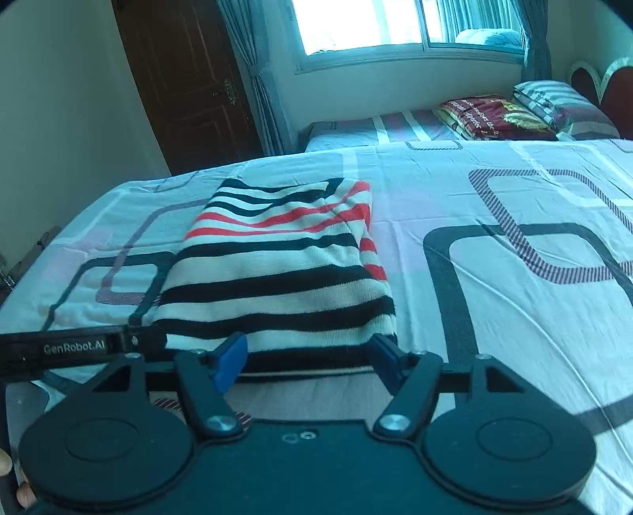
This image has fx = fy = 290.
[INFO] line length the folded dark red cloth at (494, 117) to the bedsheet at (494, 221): 121.0 cm
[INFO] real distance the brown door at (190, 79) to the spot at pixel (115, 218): 166.1 cm
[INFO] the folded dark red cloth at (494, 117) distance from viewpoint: 106.7 cm
